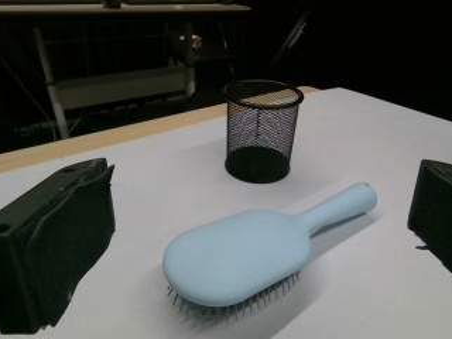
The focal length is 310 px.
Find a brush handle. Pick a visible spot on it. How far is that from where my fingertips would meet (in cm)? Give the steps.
Where the fingertips would meet: pixel (268, 175), depth ≈ 11.2 cm
Brush handle: pixel (352, 201), depth ≈ 29.9 cm
Ahead = object depth - fingertip depth = 29.9 - 11.2 = 18.7 cm
Right of the fingertips ≈ 9.8 cm
Down from the fingertips ≈ 2.9 cm
Distance = √(ahead² + right² + down²) = √(18.7² + 9.8² + 2.9²) = 21.3 cm
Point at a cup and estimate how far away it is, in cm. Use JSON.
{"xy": [249, 157], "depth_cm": 34.9}
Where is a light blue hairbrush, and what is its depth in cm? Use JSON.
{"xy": [240, 256], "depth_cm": 22.0}
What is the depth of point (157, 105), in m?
2.271
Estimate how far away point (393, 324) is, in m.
0.219
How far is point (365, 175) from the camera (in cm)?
38.9
